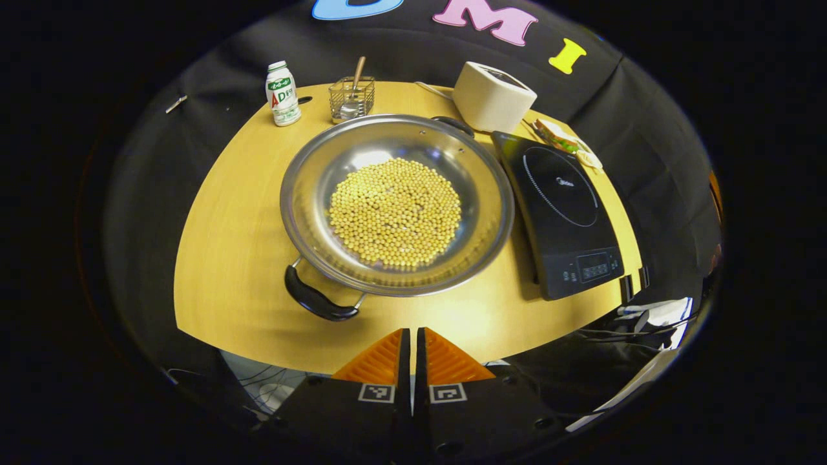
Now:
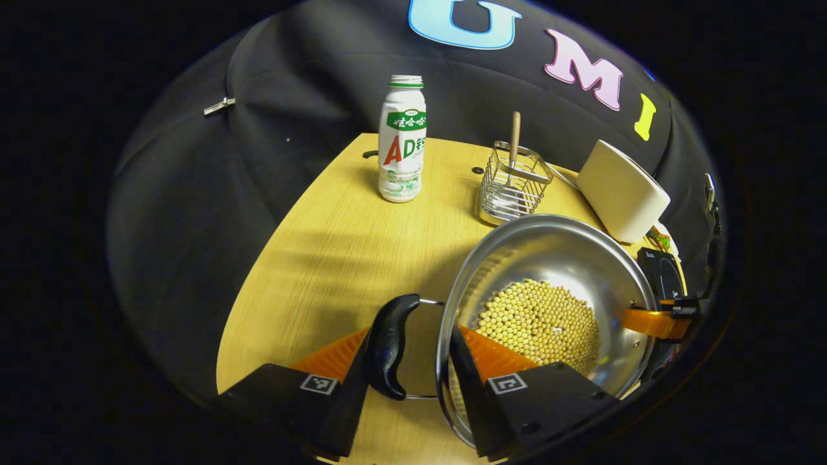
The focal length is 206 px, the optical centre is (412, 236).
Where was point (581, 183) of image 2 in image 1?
[454, 94]
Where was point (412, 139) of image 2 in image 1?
[282, 92]
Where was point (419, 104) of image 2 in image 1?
[284, 74]
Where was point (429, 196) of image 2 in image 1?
[306, 118]
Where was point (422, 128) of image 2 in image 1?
[287, 85]
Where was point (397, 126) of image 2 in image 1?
[272, 88]
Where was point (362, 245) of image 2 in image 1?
[260, 152]
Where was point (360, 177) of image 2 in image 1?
[267, 119]
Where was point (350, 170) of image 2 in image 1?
[263, 116]
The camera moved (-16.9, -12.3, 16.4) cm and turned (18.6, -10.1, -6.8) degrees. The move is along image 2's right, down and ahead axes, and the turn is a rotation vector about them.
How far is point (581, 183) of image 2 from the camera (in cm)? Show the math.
Same point in image 1: (454, 94)
Lens distortion: too large to triangulate
Depth by eye ≈ 37.0 cm
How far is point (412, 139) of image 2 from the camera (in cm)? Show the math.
Same point in image 1: (282, 92)
Lens distortion: too large to triangulate
Depth by eye ≈ 22.1 cm
